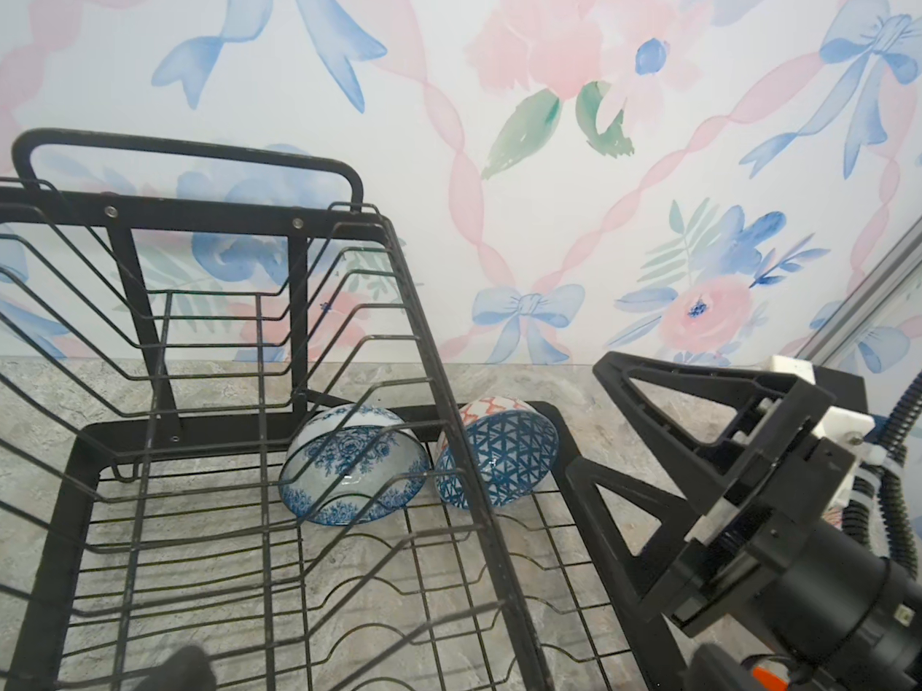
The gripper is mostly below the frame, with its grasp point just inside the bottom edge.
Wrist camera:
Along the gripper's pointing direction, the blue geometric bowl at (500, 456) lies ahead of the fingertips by 0.323 metres.
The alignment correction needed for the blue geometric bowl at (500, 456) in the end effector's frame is 0.051 metres to the right and 0.169 metres down.
